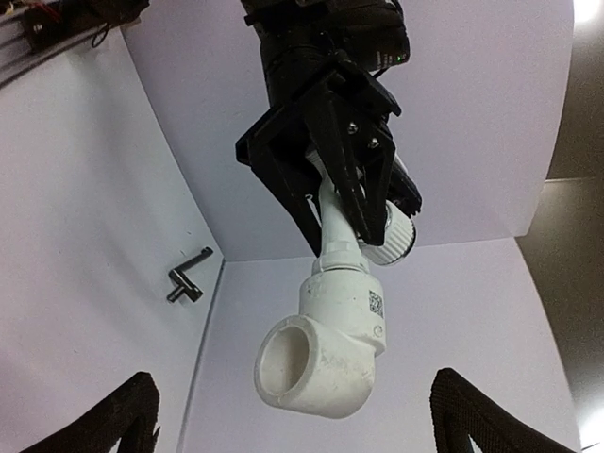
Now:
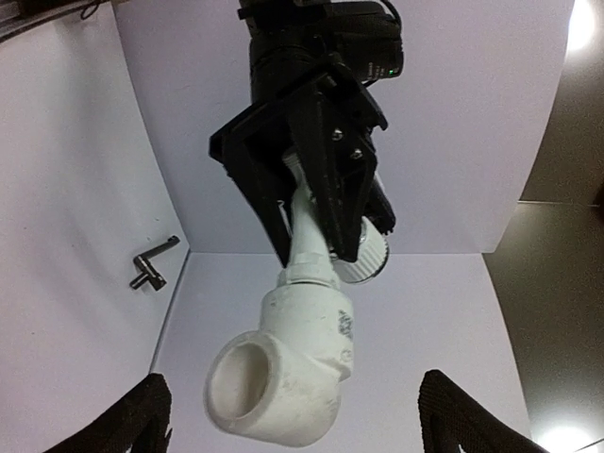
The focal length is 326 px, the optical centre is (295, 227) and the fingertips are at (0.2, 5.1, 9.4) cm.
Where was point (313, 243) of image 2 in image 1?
[341, 231]
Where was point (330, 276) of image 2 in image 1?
[359, 260]
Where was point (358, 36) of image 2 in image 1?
[362, 27]
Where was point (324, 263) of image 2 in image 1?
[352, 249]
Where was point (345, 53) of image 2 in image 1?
[353, 45]
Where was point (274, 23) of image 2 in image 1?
[280, 25]
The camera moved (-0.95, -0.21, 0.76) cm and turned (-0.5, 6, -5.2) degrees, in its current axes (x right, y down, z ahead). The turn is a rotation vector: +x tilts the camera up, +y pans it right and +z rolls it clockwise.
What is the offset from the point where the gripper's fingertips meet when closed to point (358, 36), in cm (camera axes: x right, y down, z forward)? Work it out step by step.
In image 1: (362, 27)
Lens distortion: too large to triangulate
Depth ≈ 21.3 cm
Right of the camera ≈ 4.7 cm
Down from the camera ≈ -14.3 cm
From the fingertips = (right, down, depth) − fingertips = (4.7, -14.3, 21.3) − (0.2, 5.1, 9.4) = (4.5, -19.4, 11.9) cm
Would the fingertips close on that exact spot? no
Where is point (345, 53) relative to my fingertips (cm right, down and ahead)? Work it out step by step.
In image 1: (353, 45)
Lens distortion: too large to triangulate
Depth ≈ 21.9 cm
Right of the camera ≈ 3.8 cm
Down from the camera ≈ -13.1 cm
From the fingertips = (right, down, depth) − fingertips = (3.8, -13.1, 21.9) − (0.2, 5.1, 9.4) = (3.6, -18.2, 12.5) cm
Would the fingertips close on that exact spot? no
